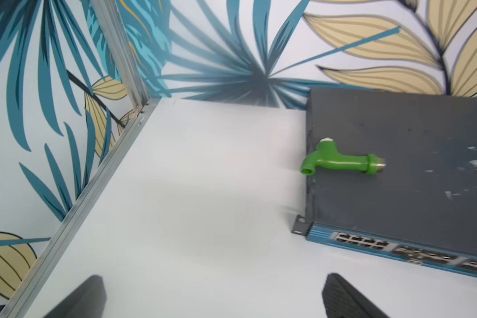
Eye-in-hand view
Input: Distance from the jaw tips to the green pipe fitting along the approach axis?
Output: 214 millimeters
Input: Compute the lateral displacement of the dark grey network switch from the center of the fingertips.
Output: 285 millimeters right
Input: How far must I push the gripper forward so the fingertips line up with the dark grey network switch?
Output: 211 millimeters
Input: Estimate how far the green pipe fitting sits to the left or right of the gripper tips.
Output: 179 millimeters right
